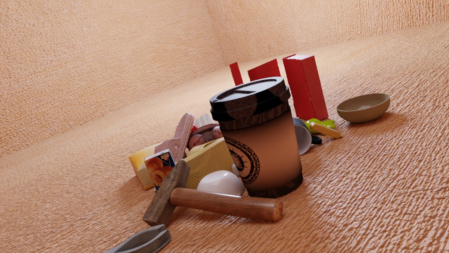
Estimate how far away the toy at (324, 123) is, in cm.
111.7
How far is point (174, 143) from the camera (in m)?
1.004
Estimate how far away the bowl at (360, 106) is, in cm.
110.8
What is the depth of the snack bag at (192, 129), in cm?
120.1
